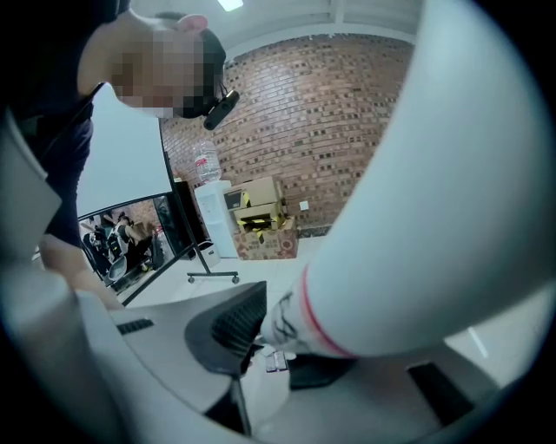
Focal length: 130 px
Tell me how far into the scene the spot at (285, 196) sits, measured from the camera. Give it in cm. Roughly 143.8 cm.
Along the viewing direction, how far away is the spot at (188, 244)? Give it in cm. Roughly 156.4 cm.
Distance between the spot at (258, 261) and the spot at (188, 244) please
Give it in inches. Roughly 41.4 in.
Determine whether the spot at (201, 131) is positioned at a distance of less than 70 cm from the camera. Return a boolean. False
